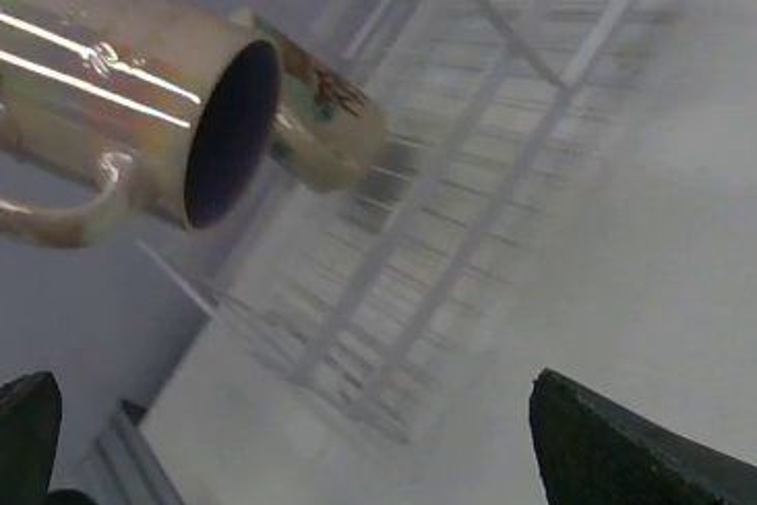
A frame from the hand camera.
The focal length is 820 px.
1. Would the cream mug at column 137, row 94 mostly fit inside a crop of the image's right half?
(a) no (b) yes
a
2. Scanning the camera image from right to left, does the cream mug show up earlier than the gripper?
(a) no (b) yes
a
